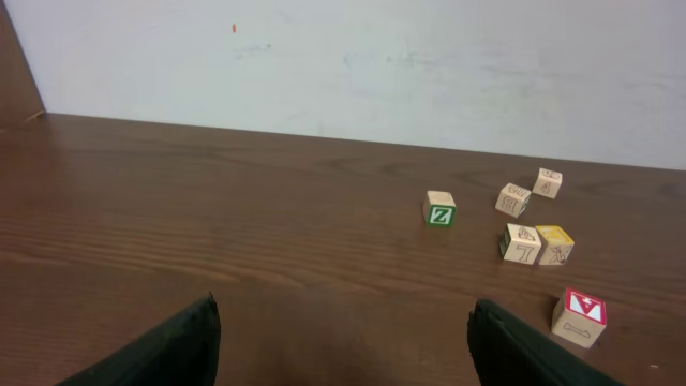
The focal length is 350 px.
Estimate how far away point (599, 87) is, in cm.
54.5
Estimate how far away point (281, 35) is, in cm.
52.9
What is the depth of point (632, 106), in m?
0.559
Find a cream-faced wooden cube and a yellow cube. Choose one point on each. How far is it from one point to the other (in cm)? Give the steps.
Cream-faced wooden cube: at (580, 316), depth ≈ 27.6 cm
Yellow cube: at (558, 242), depth ≈ 35.4 cm
Difference in the image plane ≈ 5.7 cm
Depth difference = 35.4 - 27.6 = 7.8 cm
Total distance = sqrt(difference in the image plane^2 + depth difference^2) = sqrt(5.7^2 + 7.8^2) = 9.7 cm
